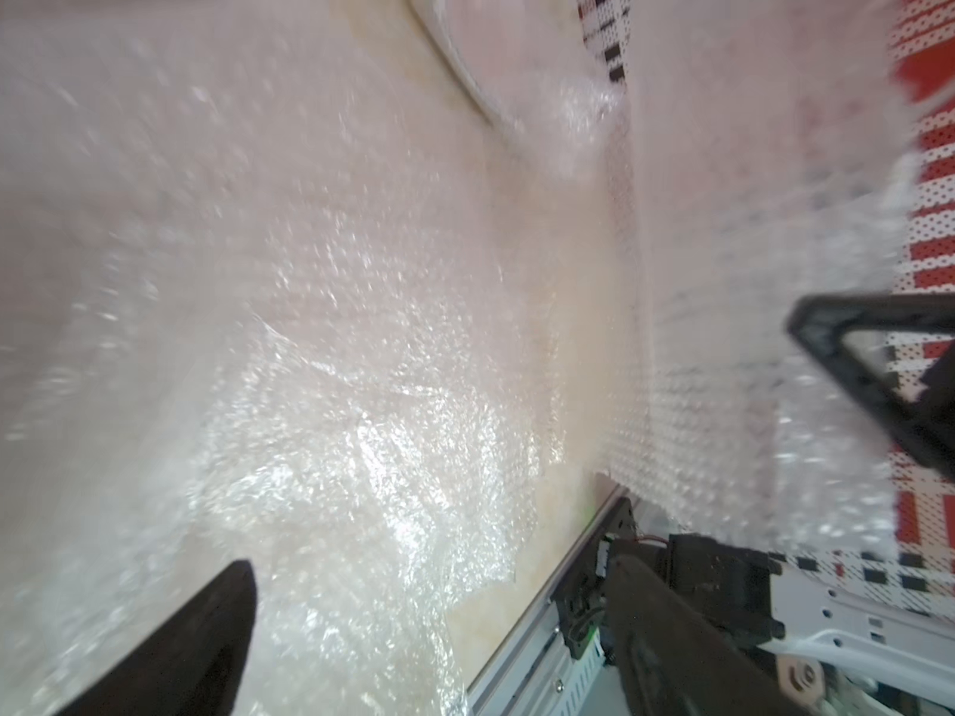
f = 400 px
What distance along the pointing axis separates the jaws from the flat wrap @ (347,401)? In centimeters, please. Approximately 13.7cm.
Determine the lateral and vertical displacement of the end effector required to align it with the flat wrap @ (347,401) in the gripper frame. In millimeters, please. 48mm left and 43mm down.
